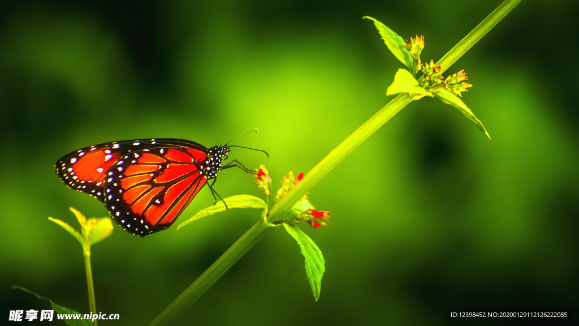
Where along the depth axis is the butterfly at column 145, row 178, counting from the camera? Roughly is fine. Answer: approximately 6 inches
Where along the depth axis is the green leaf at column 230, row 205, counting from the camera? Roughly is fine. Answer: approximately 4 inches
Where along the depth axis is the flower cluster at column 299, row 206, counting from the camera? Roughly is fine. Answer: approximately 5 inches
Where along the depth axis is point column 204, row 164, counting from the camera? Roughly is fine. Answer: approximately 6 inches
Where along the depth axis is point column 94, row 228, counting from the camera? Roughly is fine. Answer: approximately 5 inches
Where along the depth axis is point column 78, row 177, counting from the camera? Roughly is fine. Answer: approximately 6 inches
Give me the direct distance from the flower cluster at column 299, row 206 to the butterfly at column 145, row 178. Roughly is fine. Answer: approximately 2 inches
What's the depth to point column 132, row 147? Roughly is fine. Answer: approximately 6 inches
